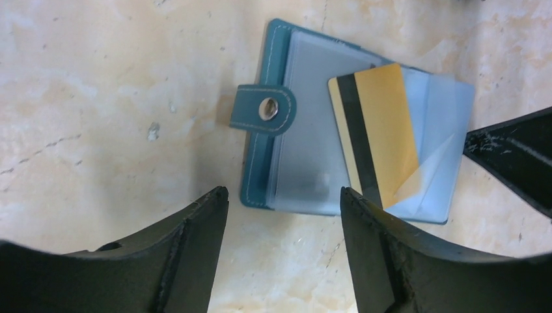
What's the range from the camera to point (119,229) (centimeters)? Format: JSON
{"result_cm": 13.7}
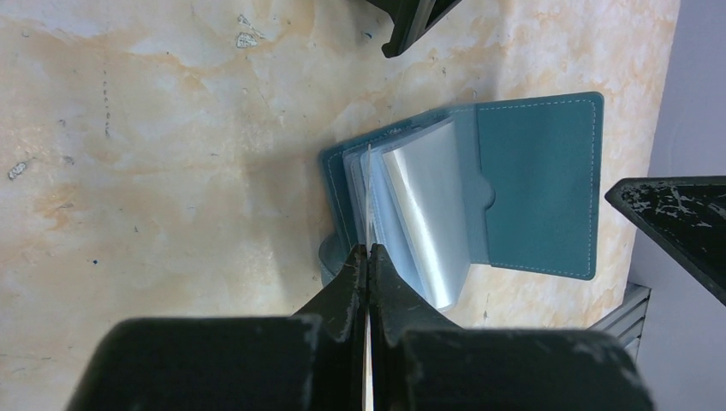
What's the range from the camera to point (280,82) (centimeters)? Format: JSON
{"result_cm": 15.4}
